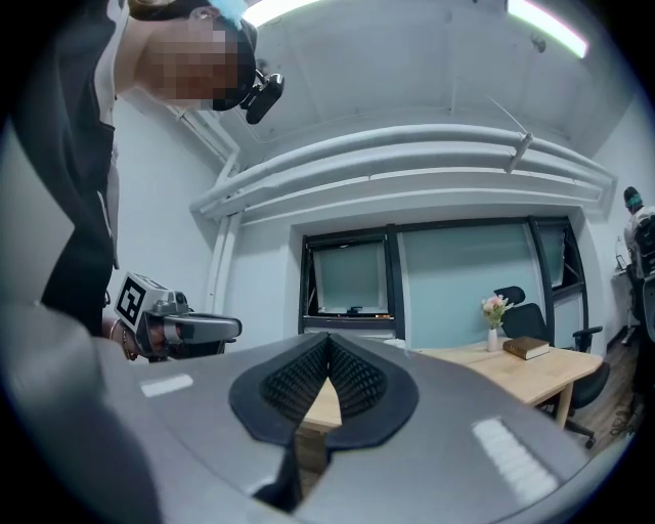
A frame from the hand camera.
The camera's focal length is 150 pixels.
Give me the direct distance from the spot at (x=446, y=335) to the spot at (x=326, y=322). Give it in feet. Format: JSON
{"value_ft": 3.7}
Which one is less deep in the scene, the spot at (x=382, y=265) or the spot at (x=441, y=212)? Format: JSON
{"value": "spot at (x=441, y=212)"}
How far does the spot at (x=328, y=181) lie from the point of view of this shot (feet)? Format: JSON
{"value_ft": 3.7}
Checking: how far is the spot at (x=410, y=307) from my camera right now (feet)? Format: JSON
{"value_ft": 4.2}
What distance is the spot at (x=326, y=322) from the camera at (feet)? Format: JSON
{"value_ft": 4.6}
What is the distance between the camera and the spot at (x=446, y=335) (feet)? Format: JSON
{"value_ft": 3.6}
